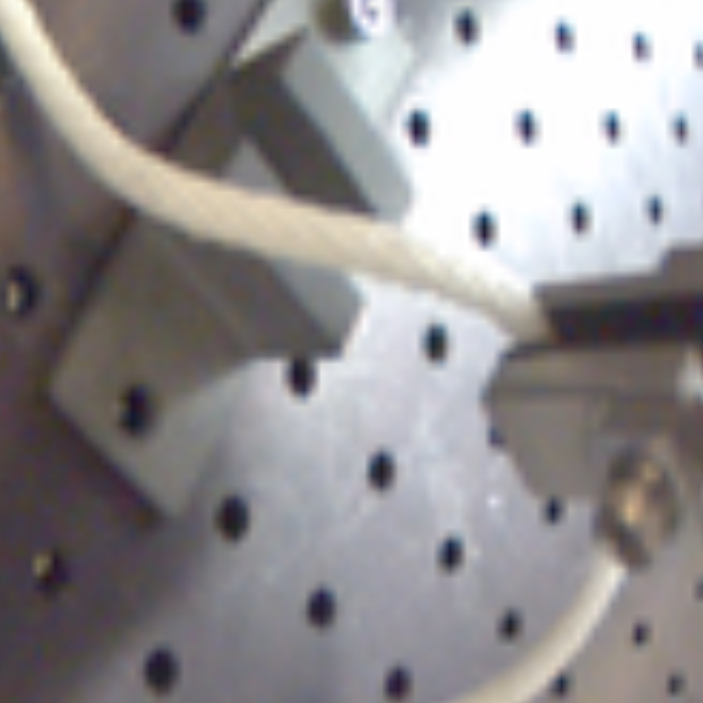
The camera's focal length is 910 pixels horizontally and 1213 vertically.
Tell me which of the spot at (475, 647) and the spot at (90, 544) sits nearer to the lens.
=> the spot at (90, 544)
Work out how far the grey clip near (218, 270) is from the camera's viewpoint.
=> about 14.5cm
Do you think the spot at (432, 347) or the spot at (38, 295) is closer to the camera?
=> the spot at (38, 295)
I'd like to know the distance between the grey clip near (218, 270) and the spot at (90, 544).
=> about 4.0cm
Range to the spot at (21, 21)?
=> about 12.9cm
